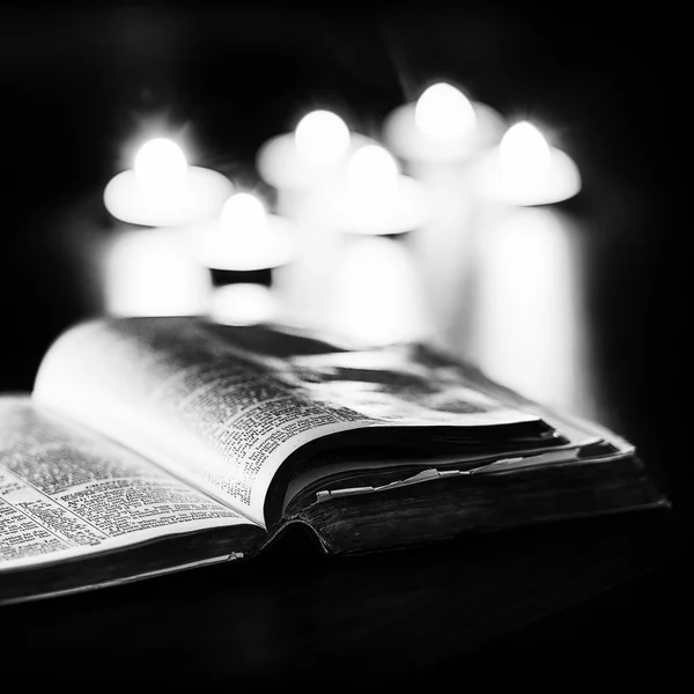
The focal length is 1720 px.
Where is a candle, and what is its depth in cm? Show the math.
Position in the image: (451, 193)
Edges: (442, 82), (451, 348)
Apparent span = sqrt((451 - 442)**2 + (348 - 82)**2) = 266 px
Physical span ~ 14.4 cm
Depth = focal length * physical span / apparent span = 1720 * 14.4 / 266 = 93.1 cm
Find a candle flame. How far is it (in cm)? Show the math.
Position in the image: (444, 112)
Edges: (418, 100), (473, 128)
Apparent span = sqrt((473 - 418)**2 + (128 - 100)**2) = 62 px
Physical span ~ 3.5 cm
Depth = focal length * physical span / apparent span = 1720 * 3.5 / 62 = 97.1 cm
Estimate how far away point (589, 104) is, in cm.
102.7
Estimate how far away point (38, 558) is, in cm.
46.3
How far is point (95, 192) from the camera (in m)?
0.880
